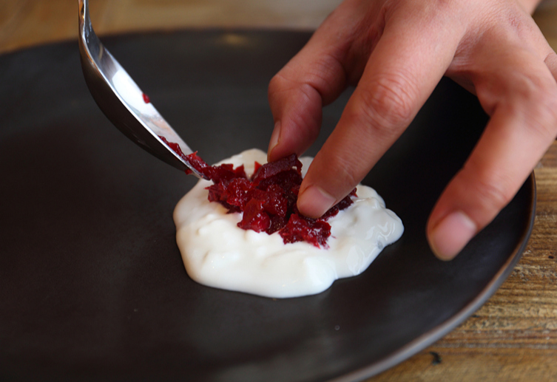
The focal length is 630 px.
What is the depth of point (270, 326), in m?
0.177
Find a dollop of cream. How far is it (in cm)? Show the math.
Location: (269, 253)
Opposite edges: (178, 242), (396, 240)
Apparent span = √((396 − 178)² + (242 − 240)²) = 218 px
Actual span ≈ 6.8 cm
Distance = focal length × actual span ÷ apparent span = 630 × 6.8 ÷ 218 = 19.7 cm
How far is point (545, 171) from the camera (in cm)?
23.6
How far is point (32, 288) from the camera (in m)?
0.193
